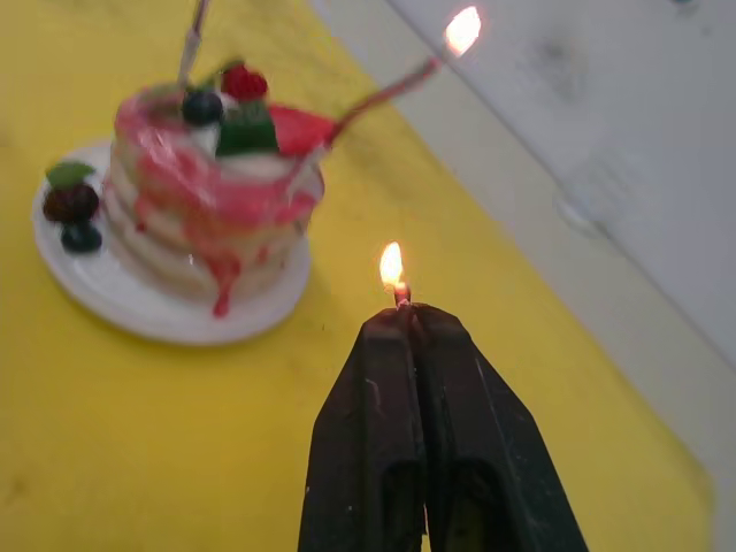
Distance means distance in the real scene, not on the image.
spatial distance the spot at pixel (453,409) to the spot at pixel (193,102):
14.5 centimeters
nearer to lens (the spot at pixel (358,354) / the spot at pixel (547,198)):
the spot at pixel (358,354)
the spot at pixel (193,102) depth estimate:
15.9 centimeters
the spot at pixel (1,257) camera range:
16.9 centimeters
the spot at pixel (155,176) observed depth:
15.4 centimeters
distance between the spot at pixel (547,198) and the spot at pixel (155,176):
49.0 centimeters
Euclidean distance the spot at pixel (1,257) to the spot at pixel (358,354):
16.7 centimeters
